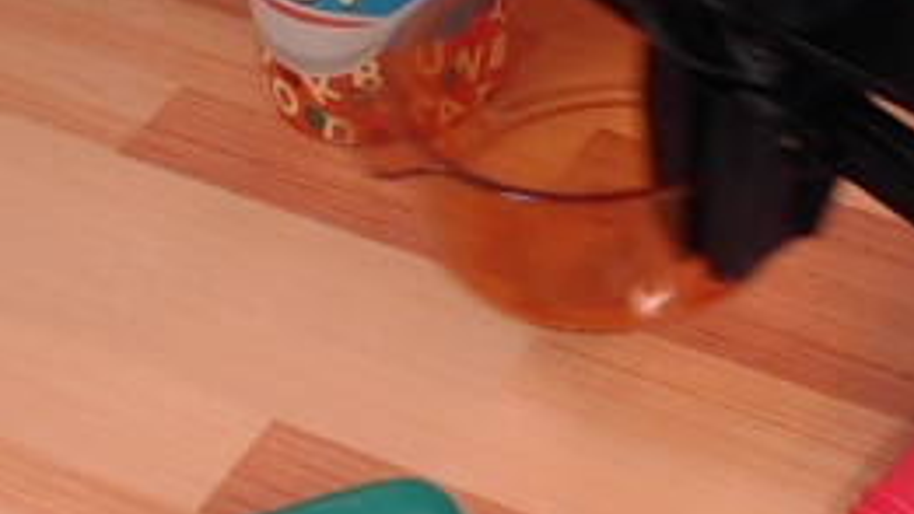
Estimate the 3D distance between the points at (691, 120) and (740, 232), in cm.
2.3
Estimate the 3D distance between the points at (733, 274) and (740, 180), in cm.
2.5
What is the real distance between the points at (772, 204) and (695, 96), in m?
0.025
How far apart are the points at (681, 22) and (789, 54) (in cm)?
2.3
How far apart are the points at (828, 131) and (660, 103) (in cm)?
3.5
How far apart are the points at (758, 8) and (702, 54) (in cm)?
2.3
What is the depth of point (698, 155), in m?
0.409
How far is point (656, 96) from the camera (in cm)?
39.8
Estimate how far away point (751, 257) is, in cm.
40.4
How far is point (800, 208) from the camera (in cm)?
41.5
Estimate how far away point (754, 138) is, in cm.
38.2
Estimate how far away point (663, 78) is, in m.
0.393
